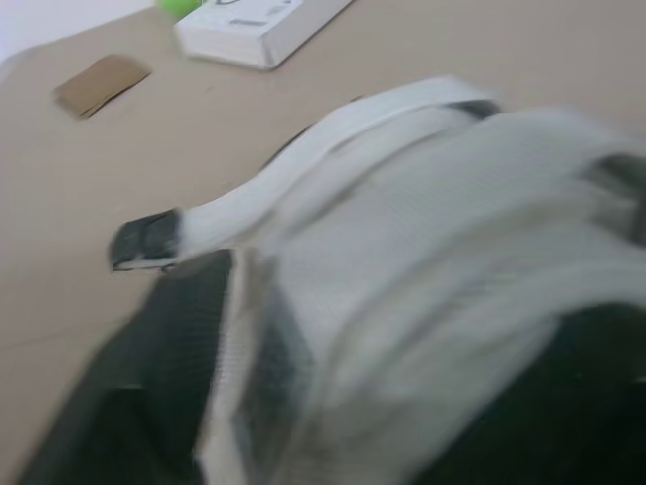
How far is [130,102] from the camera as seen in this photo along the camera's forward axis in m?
0.34

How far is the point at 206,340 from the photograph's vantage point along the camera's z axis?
0.232ft

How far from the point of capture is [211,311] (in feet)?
0.25

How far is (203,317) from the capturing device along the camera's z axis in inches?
2.86

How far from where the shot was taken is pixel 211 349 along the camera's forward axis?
0.231ft
